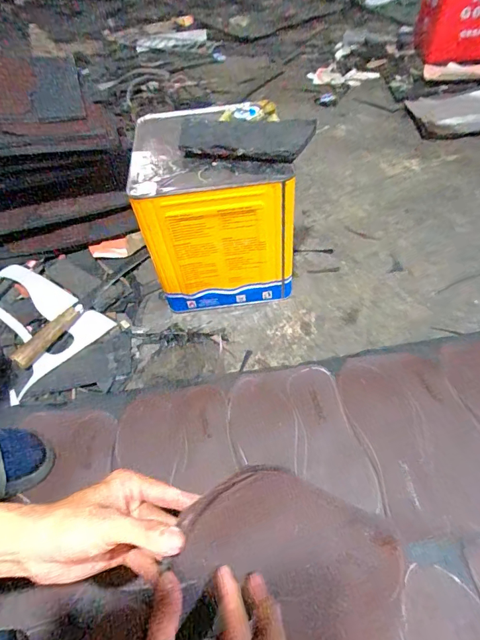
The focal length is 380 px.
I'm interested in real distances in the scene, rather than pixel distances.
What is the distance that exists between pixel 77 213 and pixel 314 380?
1.950 ft

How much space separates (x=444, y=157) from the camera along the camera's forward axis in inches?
35.81

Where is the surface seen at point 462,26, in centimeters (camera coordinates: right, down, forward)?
(68.0, -89.6, 111.6)

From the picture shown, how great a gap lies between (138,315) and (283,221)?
0.340 m

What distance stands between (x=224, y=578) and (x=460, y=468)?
1.151ft

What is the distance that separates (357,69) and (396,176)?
0.578 metres

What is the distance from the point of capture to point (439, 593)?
41.7 centimetres

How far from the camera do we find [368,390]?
1.875 feet

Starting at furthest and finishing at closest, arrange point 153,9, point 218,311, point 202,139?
point 153,9 > point 218,311 > point 202,139

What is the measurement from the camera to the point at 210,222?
54.6 centimetres

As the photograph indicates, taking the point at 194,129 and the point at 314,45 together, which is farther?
the point at 314,45

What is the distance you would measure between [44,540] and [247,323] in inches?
17.50

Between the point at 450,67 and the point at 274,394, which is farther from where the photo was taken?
the point at 450,67

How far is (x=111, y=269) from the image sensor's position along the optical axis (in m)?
0.781

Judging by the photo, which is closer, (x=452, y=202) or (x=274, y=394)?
(x=274, y=394)

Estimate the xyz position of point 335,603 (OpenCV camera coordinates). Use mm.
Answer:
(90, 265, 366)

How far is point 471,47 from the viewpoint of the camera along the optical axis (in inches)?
45.30

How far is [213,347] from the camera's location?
0.670 meters

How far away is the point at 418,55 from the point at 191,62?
0.796 meters

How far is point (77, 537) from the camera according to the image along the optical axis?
1.005 ft

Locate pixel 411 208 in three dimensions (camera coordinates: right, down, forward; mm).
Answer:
(376, -244, 819)

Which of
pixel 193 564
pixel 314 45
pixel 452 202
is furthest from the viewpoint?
pixel 314 45

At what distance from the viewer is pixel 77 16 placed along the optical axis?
70.78 inches
